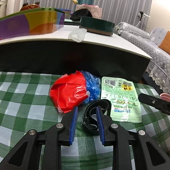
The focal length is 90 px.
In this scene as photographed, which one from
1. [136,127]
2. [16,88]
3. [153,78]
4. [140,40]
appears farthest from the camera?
[140,40]

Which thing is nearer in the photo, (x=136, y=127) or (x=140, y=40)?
(x=136, y=127)

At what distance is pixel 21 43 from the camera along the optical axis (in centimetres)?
16.1

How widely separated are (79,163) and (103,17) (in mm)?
2181

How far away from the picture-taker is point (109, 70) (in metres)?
0.232

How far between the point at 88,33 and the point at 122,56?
14.7 centimetres

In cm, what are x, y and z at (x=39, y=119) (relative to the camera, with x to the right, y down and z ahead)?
(-8.0, 6.0, 13.8)

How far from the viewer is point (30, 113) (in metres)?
0.142

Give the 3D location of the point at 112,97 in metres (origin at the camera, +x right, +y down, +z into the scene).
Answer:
(0.060, 0.026, 0.193)

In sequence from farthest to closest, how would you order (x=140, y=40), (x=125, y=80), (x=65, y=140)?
(x=140, y=40) → (x=125, y=80) → (x=65, y=140)

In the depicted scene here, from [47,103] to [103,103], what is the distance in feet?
0.352

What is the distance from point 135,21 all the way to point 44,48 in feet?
7.741

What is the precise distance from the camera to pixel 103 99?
0.501 ft

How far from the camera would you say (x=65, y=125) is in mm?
77

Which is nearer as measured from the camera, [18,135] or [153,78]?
[18,135]

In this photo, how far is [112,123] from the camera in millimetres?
77

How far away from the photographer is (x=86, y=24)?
276 millimetres

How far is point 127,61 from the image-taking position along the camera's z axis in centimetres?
21.6

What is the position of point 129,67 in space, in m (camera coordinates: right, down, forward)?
(0.123, -0.049, 0.229)

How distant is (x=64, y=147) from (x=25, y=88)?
156 millimetres

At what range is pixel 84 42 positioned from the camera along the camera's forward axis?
0.589ft

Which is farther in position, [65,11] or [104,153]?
[65,11]

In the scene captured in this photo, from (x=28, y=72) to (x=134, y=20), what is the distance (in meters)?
2.400
